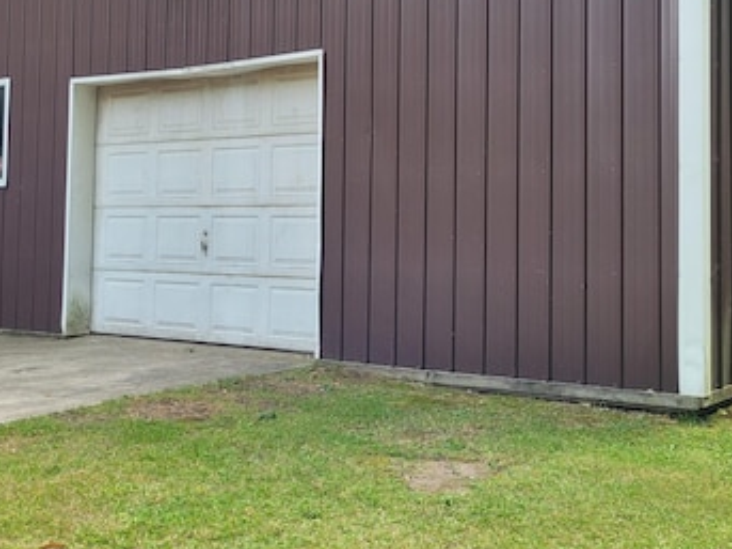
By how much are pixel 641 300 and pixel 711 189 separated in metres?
0.73

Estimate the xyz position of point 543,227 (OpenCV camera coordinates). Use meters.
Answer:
(1.06, -0.28, 5.54)

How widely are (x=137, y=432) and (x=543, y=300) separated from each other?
2425 mm

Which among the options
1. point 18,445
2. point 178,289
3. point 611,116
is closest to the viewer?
point 18,445

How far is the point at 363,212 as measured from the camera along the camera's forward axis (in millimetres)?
6411

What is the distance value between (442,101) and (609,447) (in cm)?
263

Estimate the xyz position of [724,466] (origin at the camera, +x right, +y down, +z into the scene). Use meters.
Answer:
(1.54, 0.82, 3.98)

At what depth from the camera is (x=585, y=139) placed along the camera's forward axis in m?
5.38

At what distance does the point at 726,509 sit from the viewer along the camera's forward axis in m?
3.36

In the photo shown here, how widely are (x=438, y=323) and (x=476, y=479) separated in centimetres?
230

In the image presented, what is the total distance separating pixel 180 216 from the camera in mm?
7877

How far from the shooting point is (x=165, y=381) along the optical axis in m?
6.07

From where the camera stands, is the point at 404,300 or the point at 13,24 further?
the point at 13,24

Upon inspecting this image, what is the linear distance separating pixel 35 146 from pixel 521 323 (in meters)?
5.11

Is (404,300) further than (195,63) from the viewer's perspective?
No

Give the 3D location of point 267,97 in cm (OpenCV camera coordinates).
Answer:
(-76, -138, 726)

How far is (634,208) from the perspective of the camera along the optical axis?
17.0 feet

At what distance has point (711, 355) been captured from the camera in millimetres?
5075

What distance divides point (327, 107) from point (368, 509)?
3853mm

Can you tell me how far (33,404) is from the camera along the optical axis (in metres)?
5.30

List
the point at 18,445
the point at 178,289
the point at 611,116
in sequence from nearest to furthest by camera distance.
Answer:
the point at 18,445 → the point at 611,116 → the point at 178,289

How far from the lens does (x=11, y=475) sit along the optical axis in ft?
12.4
